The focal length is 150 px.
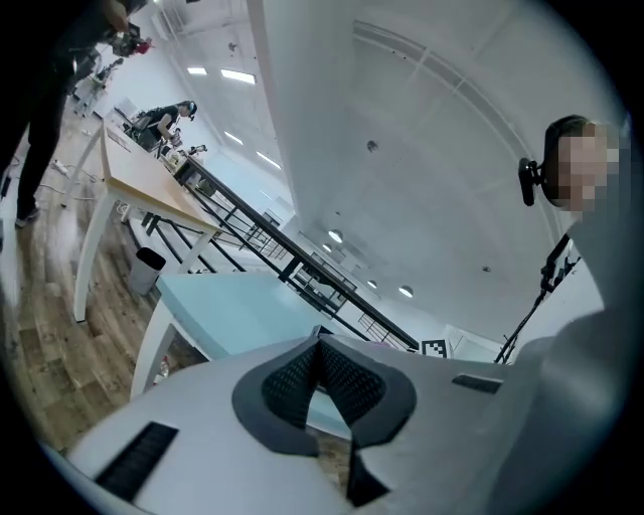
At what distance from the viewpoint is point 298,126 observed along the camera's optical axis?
6.574 feet

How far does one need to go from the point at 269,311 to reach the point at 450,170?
3211 mm

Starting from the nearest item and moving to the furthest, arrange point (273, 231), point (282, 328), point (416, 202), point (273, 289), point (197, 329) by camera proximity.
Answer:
1. point (197, 329)
2. point (282, 328)
3. point (273, 289)
4. point (273, 231)
5. point (416, 202)

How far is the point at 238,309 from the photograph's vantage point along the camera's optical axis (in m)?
0.357

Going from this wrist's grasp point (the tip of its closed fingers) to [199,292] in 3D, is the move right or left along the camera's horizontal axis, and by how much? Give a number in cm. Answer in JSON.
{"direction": "left", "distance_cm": 28.0}

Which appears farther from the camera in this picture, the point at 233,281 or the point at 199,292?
the point at 233,281

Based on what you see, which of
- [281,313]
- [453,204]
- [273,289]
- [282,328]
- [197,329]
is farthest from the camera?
[453,204]

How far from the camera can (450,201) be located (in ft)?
7.616

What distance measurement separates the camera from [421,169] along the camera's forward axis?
2.294 metres

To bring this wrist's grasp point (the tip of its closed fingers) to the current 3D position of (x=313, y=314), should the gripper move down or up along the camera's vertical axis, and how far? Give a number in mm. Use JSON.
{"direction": "down", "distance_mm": 289}

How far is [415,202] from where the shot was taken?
2.962 m

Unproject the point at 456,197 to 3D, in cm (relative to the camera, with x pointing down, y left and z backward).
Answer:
(-111.3, -249.7, -215.9)

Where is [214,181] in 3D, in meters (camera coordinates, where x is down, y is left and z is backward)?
(-0.682, 0.958, -1.111)

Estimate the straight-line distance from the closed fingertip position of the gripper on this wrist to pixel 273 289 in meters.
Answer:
0.685

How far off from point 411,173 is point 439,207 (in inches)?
36.60

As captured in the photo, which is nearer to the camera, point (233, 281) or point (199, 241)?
point (233, 281)

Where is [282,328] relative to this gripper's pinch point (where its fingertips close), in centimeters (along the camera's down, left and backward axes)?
(17.3, 13.4, -33.8)

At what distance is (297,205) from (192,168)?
152.88 inches

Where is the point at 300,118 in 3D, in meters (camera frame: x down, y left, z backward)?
(-2.181, 0.334, -1.862)

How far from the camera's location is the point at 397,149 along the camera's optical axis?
7.492 ft

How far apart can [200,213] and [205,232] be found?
13.8 centimetres

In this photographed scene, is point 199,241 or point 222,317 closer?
point 222,317

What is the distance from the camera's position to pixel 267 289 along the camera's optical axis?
0.672 m

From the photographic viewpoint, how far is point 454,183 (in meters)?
2.006

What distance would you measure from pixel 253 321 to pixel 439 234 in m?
4.051

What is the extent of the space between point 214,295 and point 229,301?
4.5 centimetres

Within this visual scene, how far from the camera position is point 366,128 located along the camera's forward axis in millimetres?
2279
